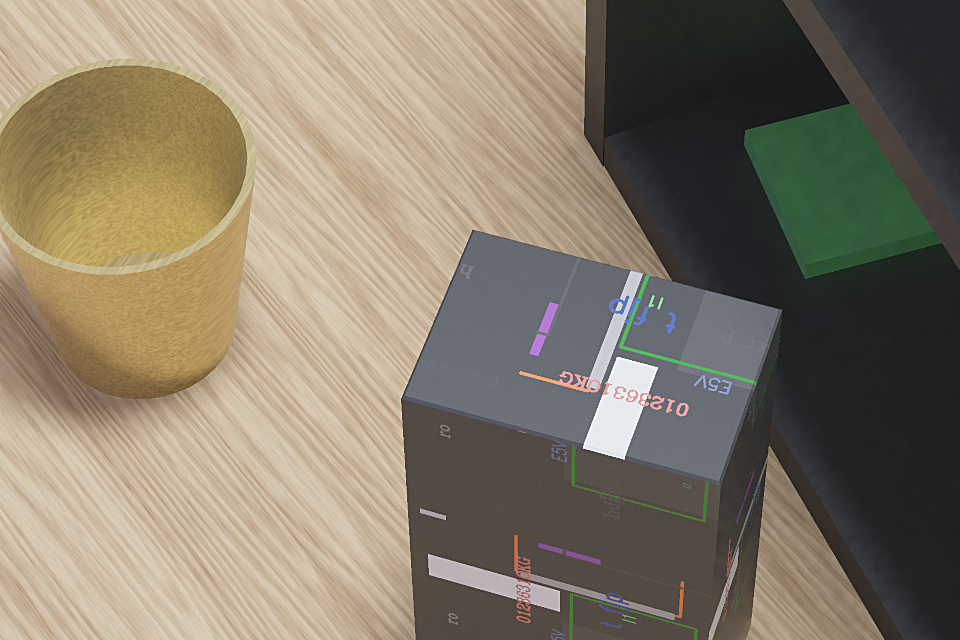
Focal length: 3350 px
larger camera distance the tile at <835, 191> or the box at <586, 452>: tile
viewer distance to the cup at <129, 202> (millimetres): 1155
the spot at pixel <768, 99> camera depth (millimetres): 1193
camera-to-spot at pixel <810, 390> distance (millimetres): 1120
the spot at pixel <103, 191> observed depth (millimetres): 1149
